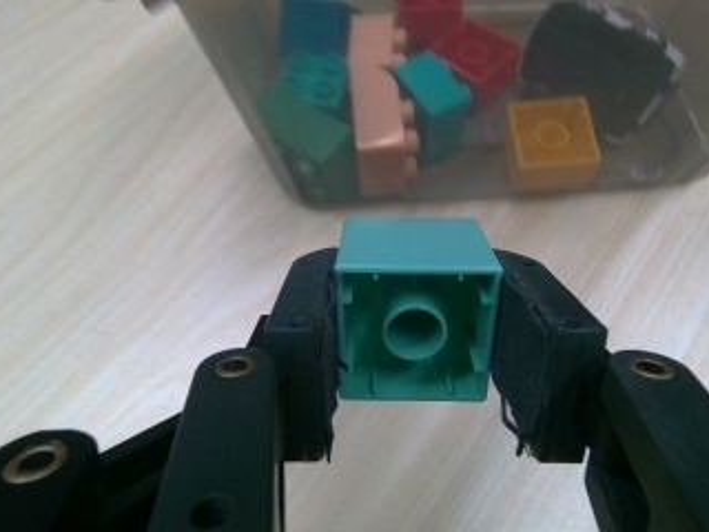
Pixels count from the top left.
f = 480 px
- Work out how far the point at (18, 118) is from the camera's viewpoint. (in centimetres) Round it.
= 26
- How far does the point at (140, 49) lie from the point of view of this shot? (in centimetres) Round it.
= 28
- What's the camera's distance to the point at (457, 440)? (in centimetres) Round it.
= 17
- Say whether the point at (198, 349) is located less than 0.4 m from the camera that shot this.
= Yes
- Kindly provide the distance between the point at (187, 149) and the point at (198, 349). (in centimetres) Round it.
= 11
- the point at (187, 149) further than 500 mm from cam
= No
